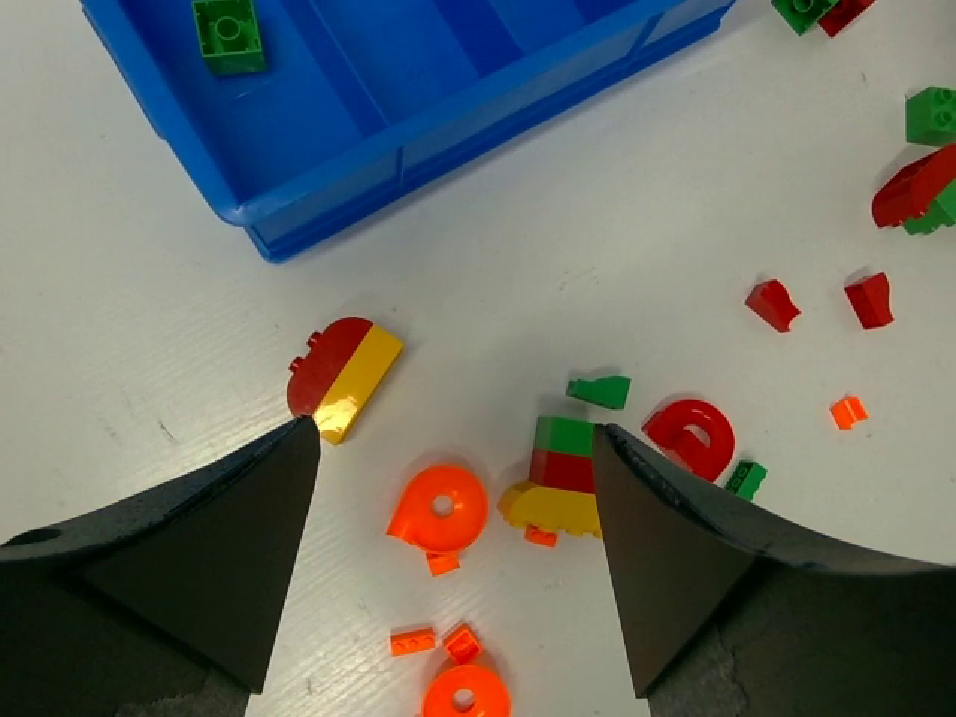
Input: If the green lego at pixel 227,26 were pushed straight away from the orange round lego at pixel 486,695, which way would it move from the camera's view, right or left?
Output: left
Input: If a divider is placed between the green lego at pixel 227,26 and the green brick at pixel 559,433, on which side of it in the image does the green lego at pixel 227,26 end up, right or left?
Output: left
